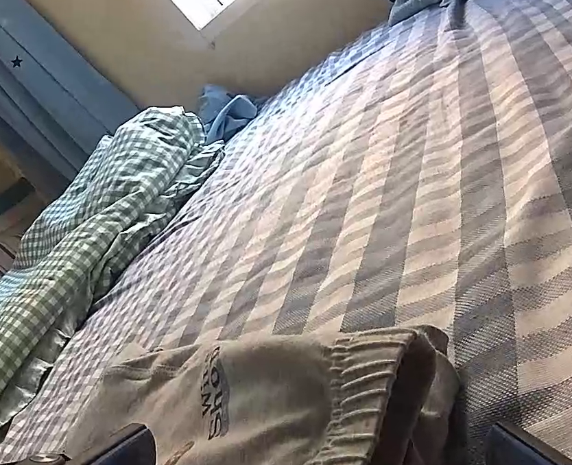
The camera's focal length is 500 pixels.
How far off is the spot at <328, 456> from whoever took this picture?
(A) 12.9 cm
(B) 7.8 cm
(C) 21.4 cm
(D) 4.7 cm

(A)

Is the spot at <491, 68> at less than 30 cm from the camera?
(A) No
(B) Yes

(A)

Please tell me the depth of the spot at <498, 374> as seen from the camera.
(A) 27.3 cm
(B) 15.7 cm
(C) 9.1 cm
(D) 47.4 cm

(B)

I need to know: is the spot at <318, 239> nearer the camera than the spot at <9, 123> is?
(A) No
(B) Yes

(B)

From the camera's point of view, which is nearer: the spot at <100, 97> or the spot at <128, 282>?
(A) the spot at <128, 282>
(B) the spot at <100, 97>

(A)

